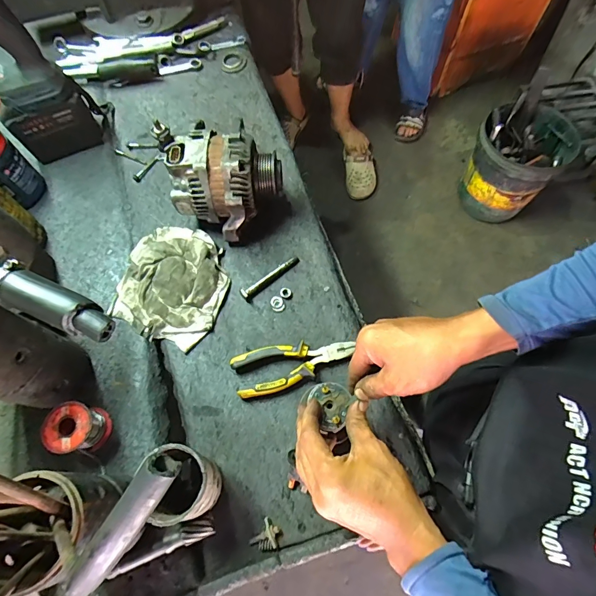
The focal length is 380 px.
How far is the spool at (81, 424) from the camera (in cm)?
44.2
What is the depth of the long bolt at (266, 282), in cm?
55.5
